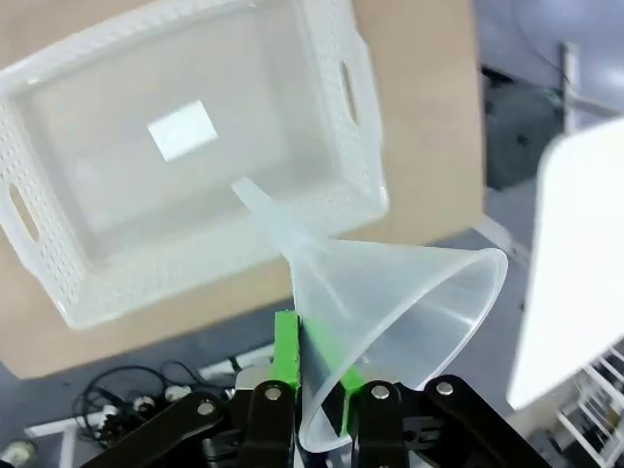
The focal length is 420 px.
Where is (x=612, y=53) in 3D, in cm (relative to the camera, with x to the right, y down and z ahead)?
(152.7, -89.6, 161.2)

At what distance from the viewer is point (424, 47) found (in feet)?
1.25

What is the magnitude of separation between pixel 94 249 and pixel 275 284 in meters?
0.19

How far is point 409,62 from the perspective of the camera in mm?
383

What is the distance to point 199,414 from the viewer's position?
3.75 inches

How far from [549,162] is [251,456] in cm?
56.8

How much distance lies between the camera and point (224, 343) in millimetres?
1578

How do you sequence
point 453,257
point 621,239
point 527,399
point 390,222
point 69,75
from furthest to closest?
point 527,399 → point 621,239 → point 390,222 → point 69,75 → point 453,257

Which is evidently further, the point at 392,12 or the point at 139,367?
the point at 139,367

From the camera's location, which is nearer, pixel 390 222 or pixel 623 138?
pixel 390 222

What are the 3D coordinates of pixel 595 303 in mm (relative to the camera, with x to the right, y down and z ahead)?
(577, 142, 722)

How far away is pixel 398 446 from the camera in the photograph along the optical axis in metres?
0.08

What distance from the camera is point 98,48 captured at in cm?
28.3

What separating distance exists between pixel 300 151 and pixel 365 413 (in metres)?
0.32

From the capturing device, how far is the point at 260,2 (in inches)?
12.49

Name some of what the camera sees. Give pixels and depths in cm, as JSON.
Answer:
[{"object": "white perforated basket", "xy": [57, 261], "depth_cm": 31.5}, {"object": "translucent funnel", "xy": [396, 296], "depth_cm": 12.1}]

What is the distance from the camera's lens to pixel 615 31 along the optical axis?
1555 millimetres

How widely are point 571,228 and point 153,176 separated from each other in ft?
1.99
